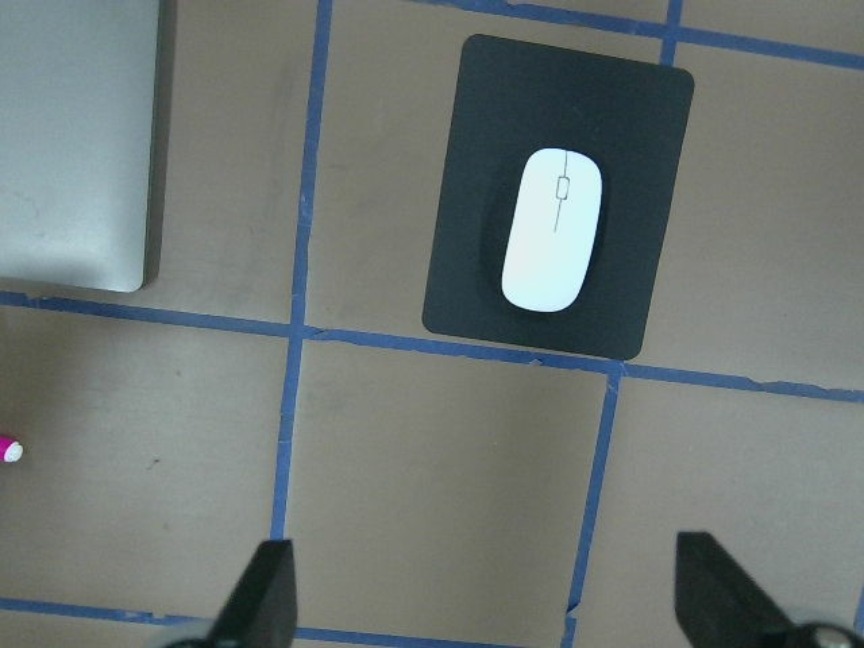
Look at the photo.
Query: What's the overall length of the mouse? In centimeters, please.
Result: 11.3 cm
Query: gripper aperture needed for the mouse? In centimeters, please.
Result: 5.8 cm
